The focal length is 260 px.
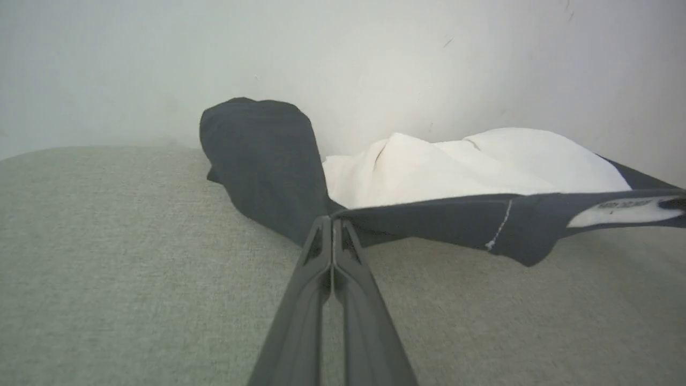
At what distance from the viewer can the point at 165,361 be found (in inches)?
5.13

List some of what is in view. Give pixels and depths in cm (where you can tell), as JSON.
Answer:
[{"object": "white printed label", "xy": [616, 210]}, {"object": "grey-green table", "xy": [107, 241], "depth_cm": 18.5}, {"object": "pale wall", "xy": [343, 49], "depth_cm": 36.3}]

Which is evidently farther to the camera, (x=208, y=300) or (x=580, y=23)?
(x=580, y=23)

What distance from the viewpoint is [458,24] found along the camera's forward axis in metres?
0.35

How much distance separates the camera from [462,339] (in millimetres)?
157

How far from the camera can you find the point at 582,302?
0.627 ft

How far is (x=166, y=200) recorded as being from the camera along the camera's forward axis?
0.23 meters

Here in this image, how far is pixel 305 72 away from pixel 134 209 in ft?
0.90

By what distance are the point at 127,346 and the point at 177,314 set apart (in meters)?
0.03

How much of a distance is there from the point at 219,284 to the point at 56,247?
0.12m

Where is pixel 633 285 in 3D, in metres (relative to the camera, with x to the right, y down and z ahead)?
(0.254, 0.085, 0.215)

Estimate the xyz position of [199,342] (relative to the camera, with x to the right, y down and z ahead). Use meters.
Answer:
(-0.075, 0.083, 0.139)

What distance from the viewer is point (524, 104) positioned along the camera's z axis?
0.44m

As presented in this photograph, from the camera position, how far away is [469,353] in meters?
0.15

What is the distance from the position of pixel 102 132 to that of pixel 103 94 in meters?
0.07

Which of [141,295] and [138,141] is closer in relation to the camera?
[141,295]

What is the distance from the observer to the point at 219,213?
221mm

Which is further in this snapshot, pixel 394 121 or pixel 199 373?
pixel 394 121
